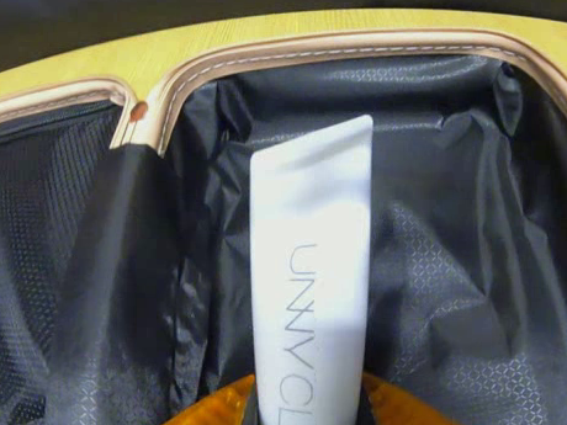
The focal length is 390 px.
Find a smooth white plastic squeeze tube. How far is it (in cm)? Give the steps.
Location: (311, 296)
Endpoints: (253, 322), (367, 324)
Size in the image = √((367 - 253)² + (324 - 322)²) = 114 px
Real size ≈ 3.1 cm
Depth = focal length × real size / size in the image = 390 × 3.1 / 114 = 10.6 cm
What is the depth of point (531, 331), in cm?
16.1
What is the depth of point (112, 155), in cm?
16.1
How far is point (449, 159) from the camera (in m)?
0.220
